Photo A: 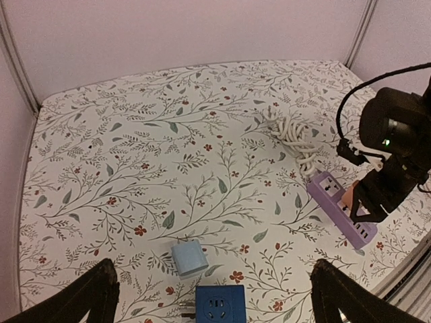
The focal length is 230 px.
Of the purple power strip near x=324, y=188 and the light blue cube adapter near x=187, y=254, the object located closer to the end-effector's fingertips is the light blue cube adapter.
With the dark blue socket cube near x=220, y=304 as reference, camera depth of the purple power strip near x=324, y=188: farther.
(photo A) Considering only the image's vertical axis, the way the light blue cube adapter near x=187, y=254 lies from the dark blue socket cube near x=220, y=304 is up.
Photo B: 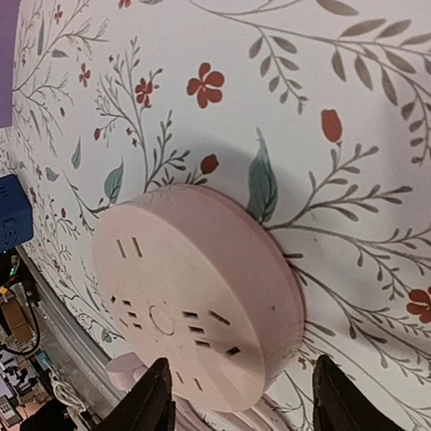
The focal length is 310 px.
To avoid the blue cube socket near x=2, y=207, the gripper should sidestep right.
